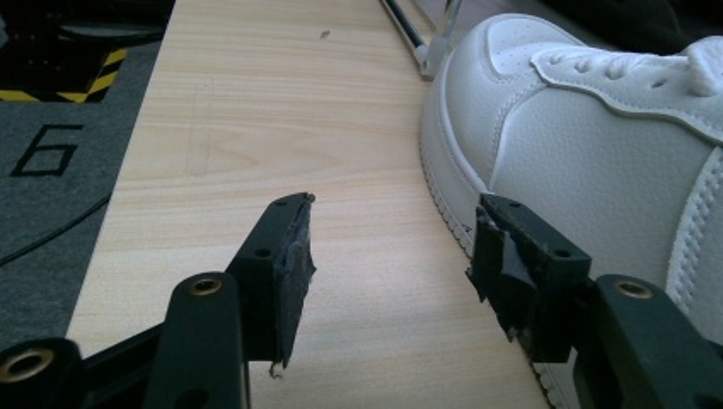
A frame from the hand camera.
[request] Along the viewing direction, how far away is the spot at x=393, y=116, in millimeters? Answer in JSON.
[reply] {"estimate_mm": 225}
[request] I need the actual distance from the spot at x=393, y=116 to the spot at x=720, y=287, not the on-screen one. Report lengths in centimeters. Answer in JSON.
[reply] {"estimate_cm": 17.1}
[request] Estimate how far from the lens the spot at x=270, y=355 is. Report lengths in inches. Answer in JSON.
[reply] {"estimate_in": 2.9}
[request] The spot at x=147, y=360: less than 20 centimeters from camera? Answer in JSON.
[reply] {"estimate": true}
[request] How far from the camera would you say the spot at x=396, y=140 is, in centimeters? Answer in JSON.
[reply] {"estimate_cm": 21.0}
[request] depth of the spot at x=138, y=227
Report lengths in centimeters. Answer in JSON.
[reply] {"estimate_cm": 14.5}
